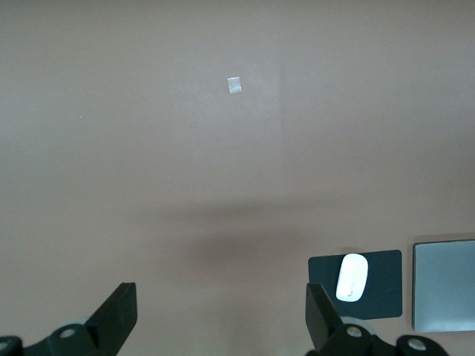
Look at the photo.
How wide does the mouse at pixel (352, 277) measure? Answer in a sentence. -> From the image, the width of the mouse at pixel (352, 277) is estimated at 62mm.
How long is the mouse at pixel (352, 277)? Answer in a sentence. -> The span of the mouse at pixel (352, 277) along its longest direction is 111mm.
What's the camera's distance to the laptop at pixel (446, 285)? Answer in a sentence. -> The camera is separated from the laptop at pixel (446, 285) by 635mm.
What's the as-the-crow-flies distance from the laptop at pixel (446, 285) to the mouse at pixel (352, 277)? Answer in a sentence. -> As the crow flies, the laptop at pixel (446, 285) to the mouse at pixel (352, 277) is 215mm.
